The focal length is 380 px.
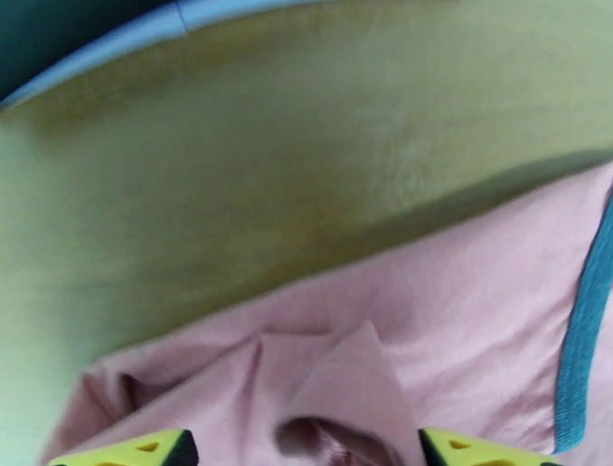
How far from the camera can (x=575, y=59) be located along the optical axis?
12.4 cm

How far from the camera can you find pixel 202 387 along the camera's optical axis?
12.2cm

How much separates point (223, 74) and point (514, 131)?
11.1 cm

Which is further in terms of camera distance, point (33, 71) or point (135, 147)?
point (135, 147)

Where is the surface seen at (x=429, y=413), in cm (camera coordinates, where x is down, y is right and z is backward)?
(6.9, 4.8, -12.9)

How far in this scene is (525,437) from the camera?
130 mm

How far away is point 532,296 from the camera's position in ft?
0.407

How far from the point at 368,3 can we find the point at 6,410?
25.9 centimetres

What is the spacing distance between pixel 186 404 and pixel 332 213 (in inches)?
3.31

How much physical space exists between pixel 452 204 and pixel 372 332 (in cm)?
5.4

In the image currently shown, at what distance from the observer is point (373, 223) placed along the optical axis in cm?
12.9

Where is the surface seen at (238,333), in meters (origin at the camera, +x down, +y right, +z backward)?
(0.034, -0.023, -0.126)

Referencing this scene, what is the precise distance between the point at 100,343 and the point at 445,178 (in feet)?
0.481

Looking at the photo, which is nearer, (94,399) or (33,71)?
(33,71)

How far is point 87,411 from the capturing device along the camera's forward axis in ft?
0.397

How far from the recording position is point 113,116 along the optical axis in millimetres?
126

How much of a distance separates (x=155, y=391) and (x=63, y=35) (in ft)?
0.428

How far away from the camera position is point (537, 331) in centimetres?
12.7

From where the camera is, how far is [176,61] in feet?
0.409

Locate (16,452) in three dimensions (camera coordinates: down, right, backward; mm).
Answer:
(123, -170, -137)
